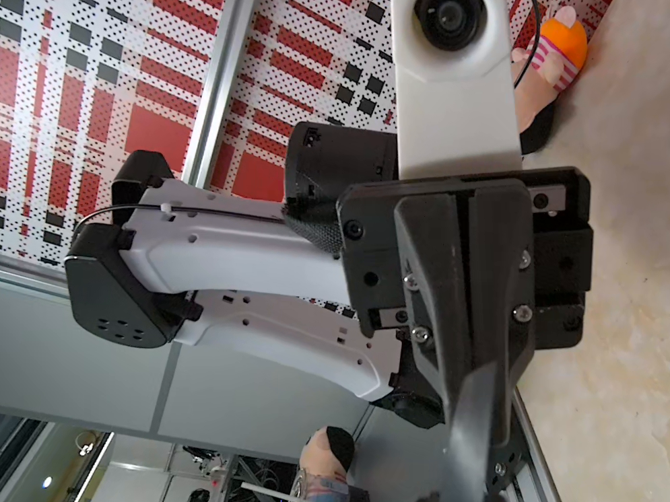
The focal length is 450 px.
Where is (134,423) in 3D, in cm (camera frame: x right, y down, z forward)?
(-41.3, 35.3, 110.9)

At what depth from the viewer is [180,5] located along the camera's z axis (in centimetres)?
63.2

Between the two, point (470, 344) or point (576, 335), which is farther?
point (576, 335)

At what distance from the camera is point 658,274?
0.325m

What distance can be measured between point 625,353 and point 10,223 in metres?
0.814

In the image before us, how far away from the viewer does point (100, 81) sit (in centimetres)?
67.9

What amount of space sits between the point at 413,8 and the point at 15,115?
27.73 inches

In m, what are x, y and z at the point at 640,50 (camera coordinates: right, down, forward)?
(0.335, -0.210, 0.443)

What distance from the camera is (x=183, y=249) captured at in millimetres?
329

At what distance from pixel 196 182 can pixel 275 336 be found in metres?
0.360

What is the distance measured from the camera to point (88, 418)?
110.0 cm

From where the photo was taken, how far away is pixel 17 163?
73.1 centimetres

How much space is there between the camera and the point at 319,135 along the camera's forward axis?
0.842 ft

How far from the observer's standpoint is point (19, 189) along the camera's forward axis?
0.749m

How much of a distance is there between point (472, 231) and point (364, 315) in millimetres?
69

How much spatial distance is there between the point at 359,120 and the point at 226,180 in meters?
0.212

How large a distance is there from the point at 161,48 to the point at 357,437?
0.721 meters

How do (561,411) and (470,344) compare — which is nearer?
(470,344)

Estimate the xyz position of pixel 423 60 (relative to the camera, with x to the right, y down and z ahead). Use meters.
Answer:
(0.028, -0.055, 0.139)

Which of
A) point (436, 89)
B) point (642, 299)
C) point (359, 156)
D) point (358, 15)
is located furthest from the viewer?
point (358, 15)

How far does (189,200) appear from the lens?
351 millimetres

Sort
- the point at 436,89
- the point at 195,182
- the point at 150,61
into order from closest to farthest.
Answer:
the point at 436,89 < the point at 150,61 < the point at 195,182

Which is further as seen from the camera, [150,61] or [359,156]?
[150,61]
